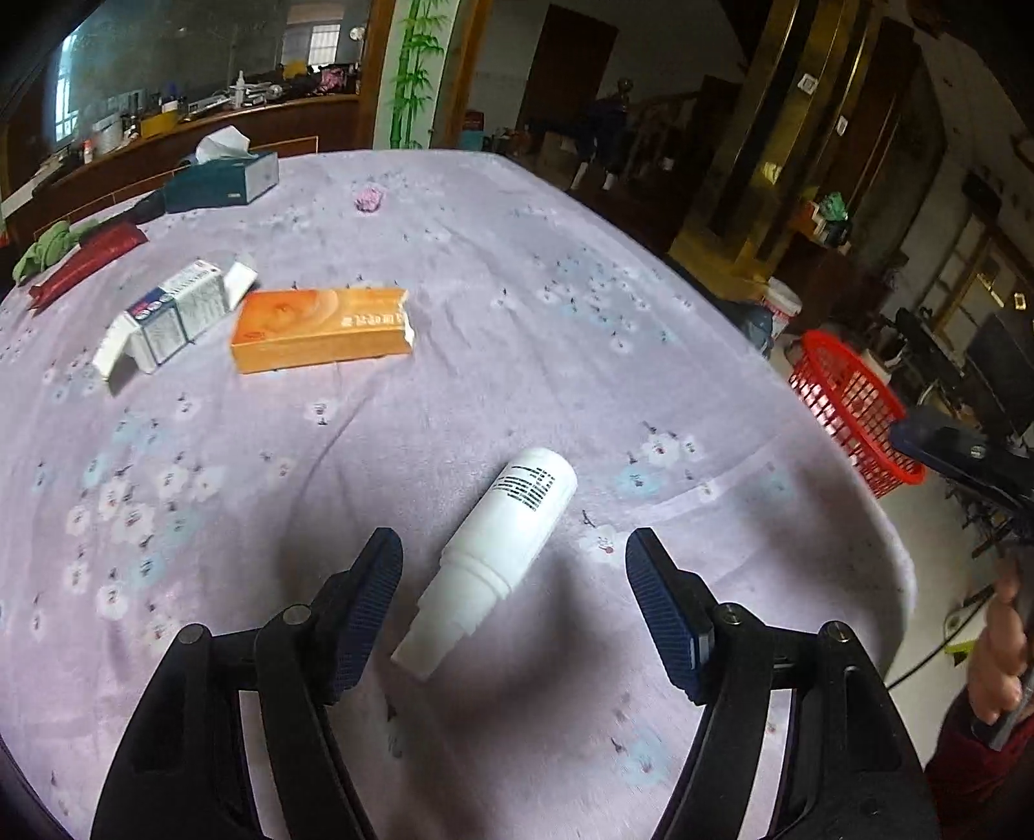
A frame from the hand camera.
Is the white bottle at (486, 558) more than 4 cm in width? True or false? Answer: False
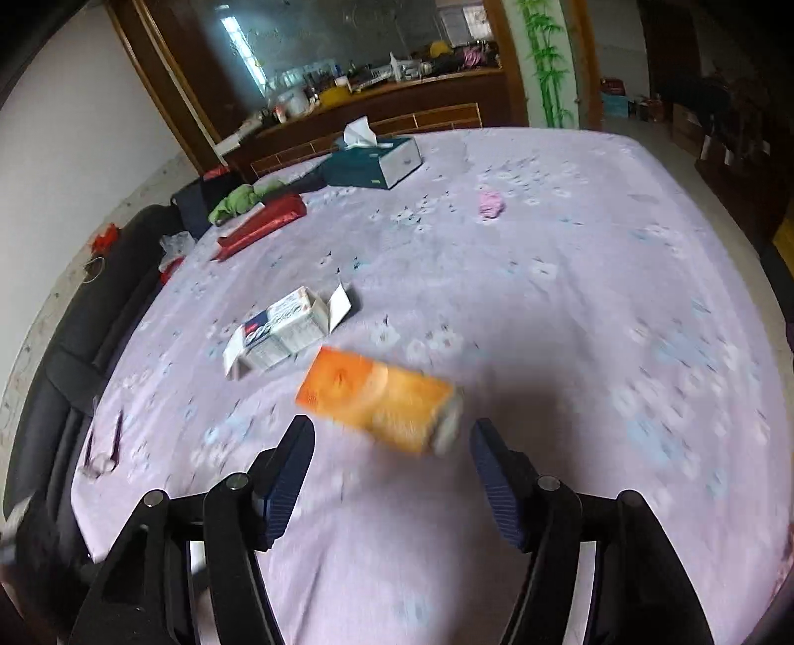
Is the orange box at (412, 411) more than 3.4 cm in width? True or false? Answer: True
